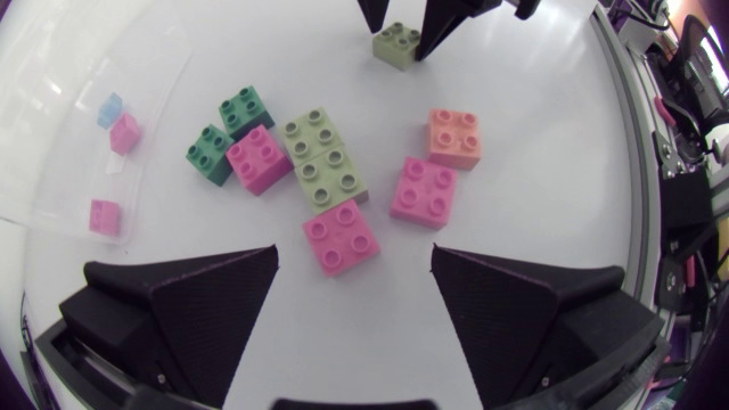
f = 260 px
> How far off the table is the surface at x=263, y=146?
23 millimeters
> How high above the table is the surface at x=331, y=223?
19 millimeters
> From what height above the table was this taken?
149 millimeters
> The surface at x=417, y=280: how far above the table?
0 millimeters
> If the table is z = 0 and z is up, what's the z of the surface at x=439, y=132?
20 millimeters
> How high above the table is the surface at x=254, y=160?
19 millimeters
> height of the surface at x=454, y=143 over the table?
19 millimeters
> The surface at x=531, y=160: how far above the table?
0 millimeters
